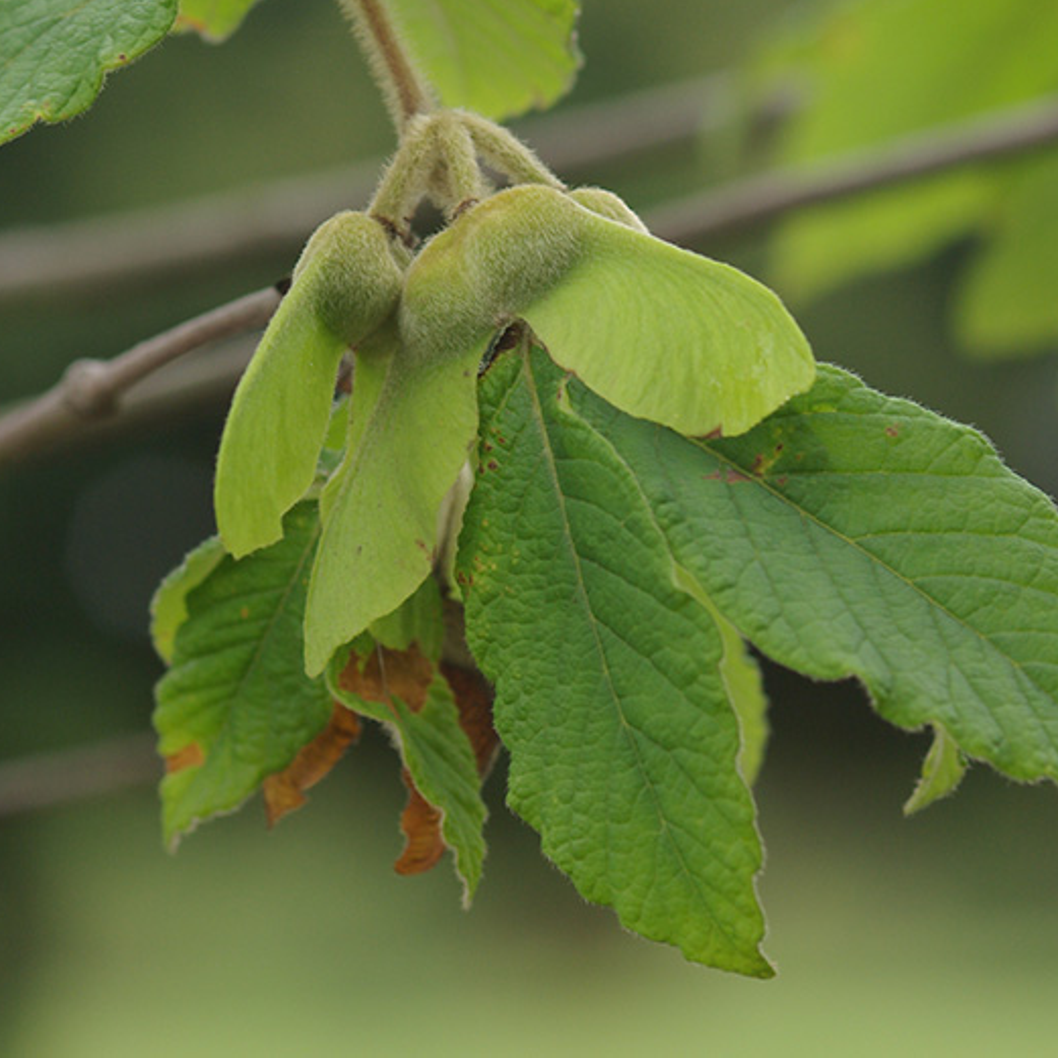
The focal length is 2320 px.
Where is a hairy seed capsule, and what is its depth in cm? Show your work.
Position in the image: (488, 269)
Edge pixels: (403, 340), (571, 202)
Apparent size = sqrt((571 - 403)^2 + (340 - 202)^2) = 217 px
Actual size: about 1.8 cm
Depth = focal length * actual size / apparent size = 2320 * 1.8 / 217 = 19.2 cm
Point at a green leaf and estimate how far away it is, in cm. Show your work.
Position in the image: (606, 681)
Edge pixels: (496, 364), (703, 961)
Apparent size = sqrt((703 - 496)^2 + (961 - 364)^2) = 632 px
Actual size: about 5.1 cm
Depth = focal length * actual size / apparent size = 2320 * 5.1 / 632 = 18.7 cm
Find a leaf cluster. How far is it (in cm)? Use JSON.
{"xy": [504, 431], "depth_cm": 19.1}
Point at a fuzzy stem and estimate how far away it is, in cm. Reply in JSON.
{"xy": [372, 23], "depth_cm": 21.8}
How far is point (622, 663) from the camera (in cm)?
18.9
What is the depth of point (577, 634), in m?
0.19
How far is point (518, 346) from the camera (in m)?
0.20
